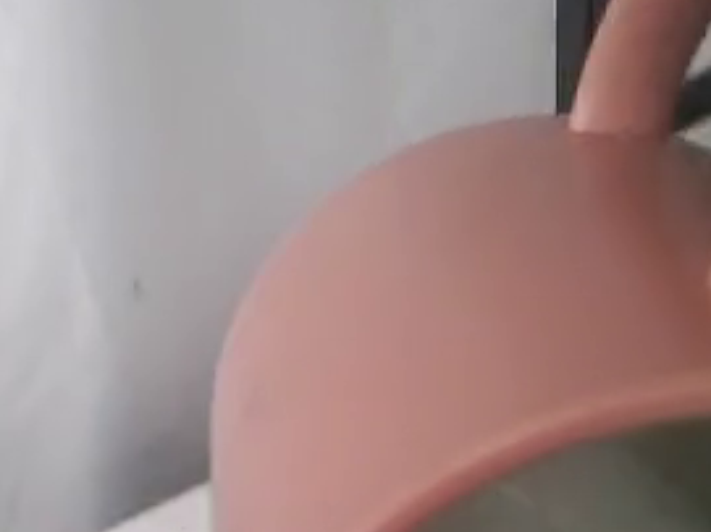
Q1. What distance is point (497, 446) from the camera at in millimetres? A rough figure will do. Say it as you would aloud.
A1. Eighty-nine millimetres

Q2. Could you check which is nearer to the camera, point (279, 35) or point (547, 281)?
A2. Point (547, 281)

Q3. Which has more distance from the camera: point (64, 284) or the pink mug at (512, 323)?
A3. Point (64, 284)

